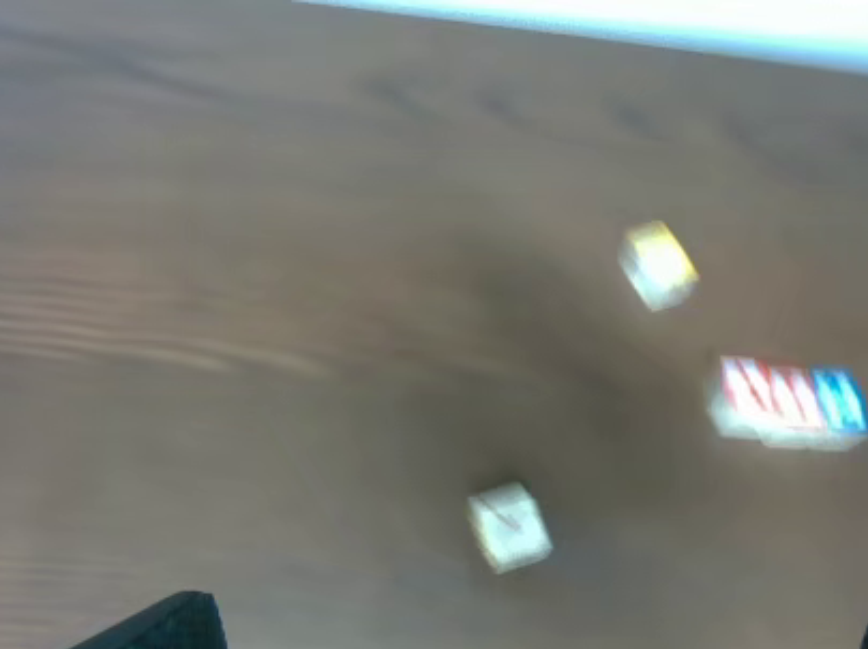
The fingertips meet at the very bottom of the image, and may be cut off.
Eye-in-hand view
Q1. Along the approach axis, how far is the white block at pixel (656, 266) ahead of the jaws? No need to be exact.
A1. 38 cm

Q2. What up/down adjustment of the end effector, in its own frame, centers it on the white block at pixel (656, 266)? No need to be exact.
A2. 6 cm down

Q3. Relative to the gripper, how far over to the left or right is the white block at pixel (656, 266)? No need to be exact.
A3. 8 cm right

